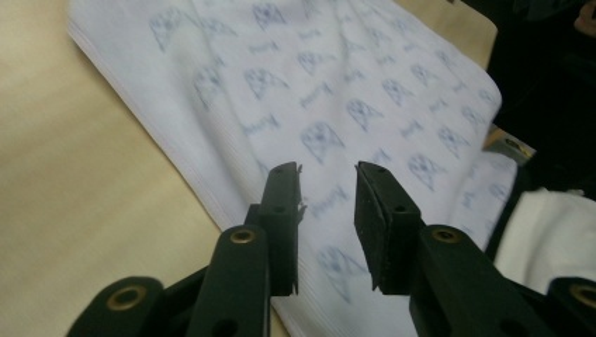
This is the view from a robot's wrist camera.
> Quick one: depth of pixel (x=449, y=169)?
22.2 cm.
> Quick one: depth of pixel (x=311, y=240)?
14.8 cm.
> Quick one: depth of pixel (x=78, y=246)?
12.3 cm.
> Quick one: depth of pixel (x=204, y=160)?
15.5 cm.
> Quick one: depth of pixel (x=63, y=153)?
14.1 cm.
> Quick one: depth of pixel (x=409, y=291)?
7.6 cm.
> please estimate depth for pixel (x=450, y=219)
20.0 cm.
